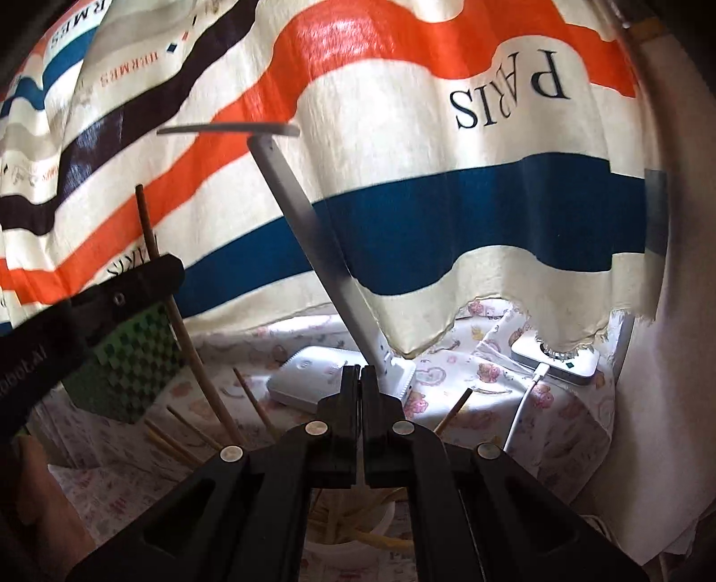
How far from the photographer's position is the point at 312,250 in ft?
0.646

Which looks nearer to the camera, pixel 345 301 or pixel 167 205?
pixel 345 301

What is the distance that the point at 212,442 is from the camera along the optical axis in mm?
225

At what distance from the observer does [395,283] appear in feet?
0.528

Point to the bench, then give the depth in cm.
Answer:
[452, 402], 21.7 cm

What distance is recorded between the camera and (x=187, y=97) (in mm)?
213

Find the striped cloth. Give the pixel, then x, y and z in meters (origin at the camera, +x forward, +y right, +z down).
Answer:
(447, 200), at (0.162, 0.058, -0.065)

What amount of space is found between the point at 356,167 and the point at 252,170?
0.150 m

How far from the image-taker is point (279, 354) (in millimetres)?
314

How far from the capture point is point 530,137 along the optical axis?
11.2 cm

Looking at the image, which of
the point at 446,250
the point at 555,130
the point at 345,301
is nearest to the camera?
the point at 555,130

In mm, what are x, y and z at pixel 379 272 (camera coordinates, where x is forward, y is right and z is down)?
(163, 13, -17)

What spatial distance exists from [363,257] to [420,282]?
0.038 m

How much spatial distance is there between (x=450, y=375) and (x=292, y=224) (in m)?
0.199

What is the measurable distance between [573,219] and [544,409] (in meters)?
0.175

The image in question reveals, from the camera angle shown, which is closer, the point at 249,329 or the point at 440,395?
the point at 440,395

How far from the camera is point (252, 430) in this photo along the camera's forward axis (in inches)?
8.62

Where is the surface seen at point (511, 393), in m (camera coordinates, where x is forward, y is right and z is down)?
(0.211, 0.139, 0.082)

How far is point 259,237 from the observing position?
0.883ft
